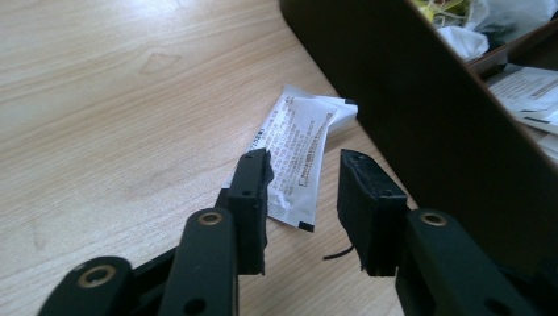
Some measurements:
> How far back from the lens is the dark brown tray at pixel [407, 99]? Use a full sentence.
Seen from the camera, the dark brown tray at pixel [407, 99] lies at a depth of 12.3 cm.
> Find the distance between the point at [149, 77] and the camera. Use a full sentence.
Judging by eye, the point at [149, 77] is 14.3 cm from the camera.
> How far back from the lens is the white printed sachet at pixel [299, 149]? Use a full sentence.
The distance from the camera to the white printed sachet at pixel [299, 149] comes out to 13.2 cm.
> The point at [11, 229] closer than the point at [57, 46]?
yes
> What's the depth to the point at [404, 84]? Use a full sentence.
The distance from the camera to the point at [404, 84] comes out to 12.1 cm.
